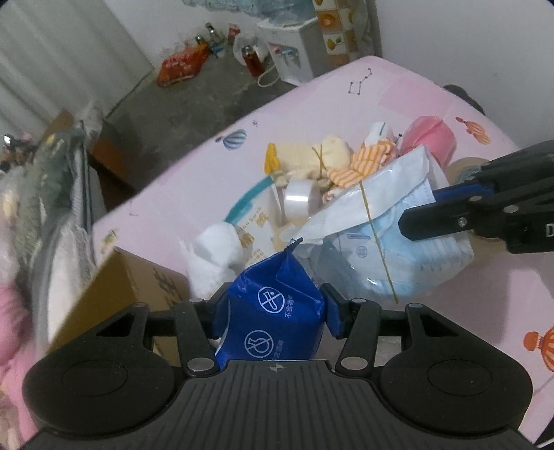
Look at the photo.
How far back from the lens is point 377,229, in cm? Digits only.

14.8

Which is more close to camera, point 112,80 or point 436,241?

point 436,241

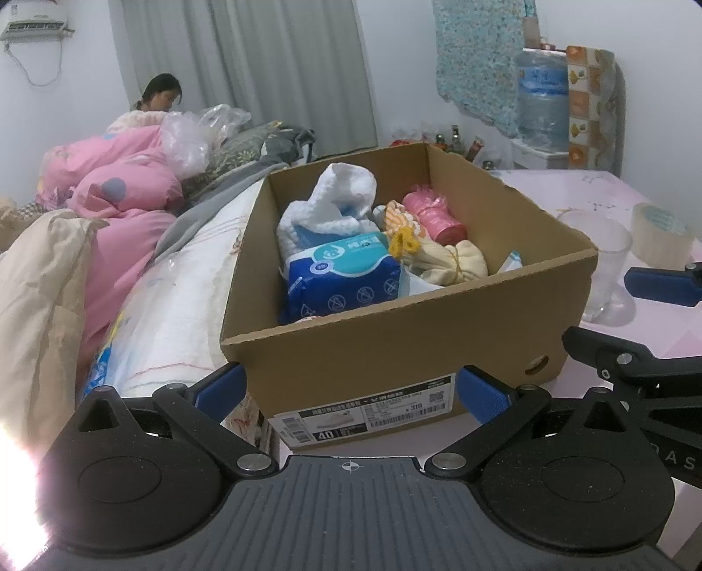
How far back from the lens is point 428,72, in cm? Digits only.

216.7

Which is more close to camera, point 219,135 or point 319,55?

point 219,135

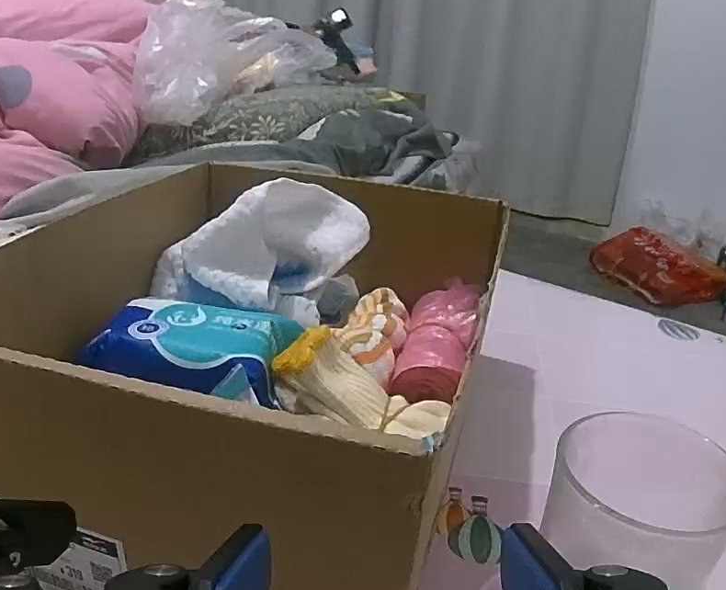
How far back from the lens is point 644,51, in cm? Digits only.

247.0

Which is more close to camera, point 603,181 or point 569,257?

point 569,257

